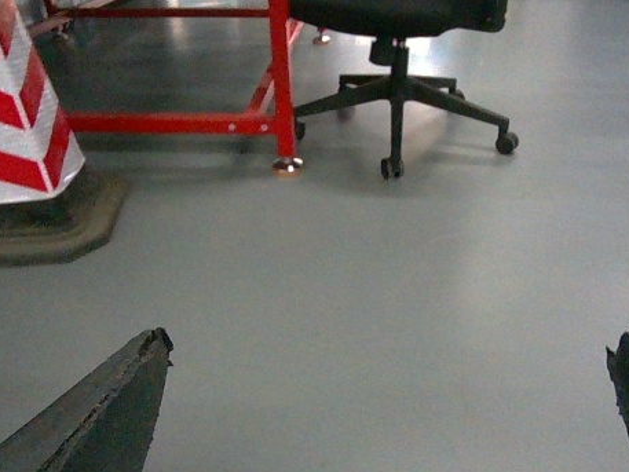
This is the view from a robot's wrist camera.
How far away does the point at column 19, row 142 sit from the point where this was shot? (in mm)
Roughly 1078 millimetres from the viewpoint.
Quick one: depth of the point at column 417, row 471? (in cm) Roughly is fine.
I'd say 73 centimetres.
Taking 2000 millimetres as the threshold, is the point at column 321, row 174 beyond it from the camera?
no
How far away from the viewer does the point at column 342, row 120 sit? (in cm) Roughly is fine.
Approximately 175 centimetres.
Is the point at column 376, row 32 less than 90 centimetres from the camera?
no
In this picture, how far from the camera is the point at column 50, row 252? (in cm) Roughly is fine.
About 111 centimetres from the camera.
